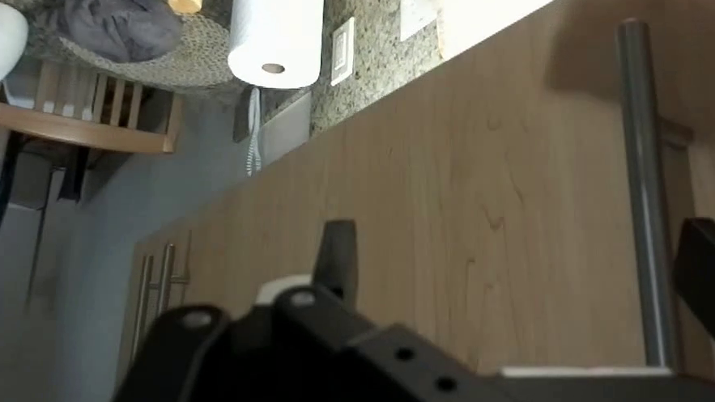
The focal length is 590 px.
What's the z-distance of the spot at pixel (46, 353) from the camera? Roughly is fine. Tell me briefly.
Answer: That's 152 in.
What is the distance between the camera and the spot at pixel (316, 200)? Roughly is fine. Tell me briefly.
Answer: 19 in.
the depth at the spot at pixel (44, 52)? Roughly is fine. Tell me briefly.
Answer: 55 in.
